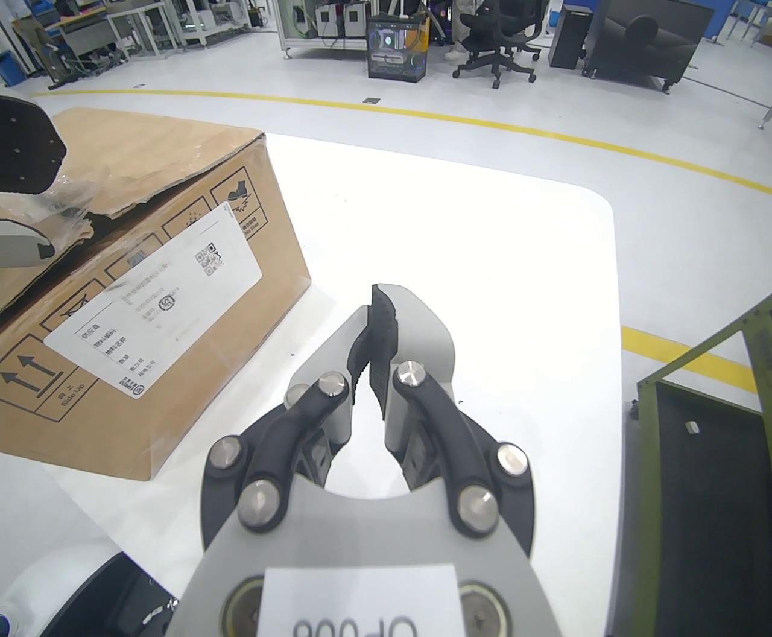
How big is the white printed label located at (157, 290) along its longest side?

The estimate for the length of the white printed label located at (157, 290) is 5.0 inches.

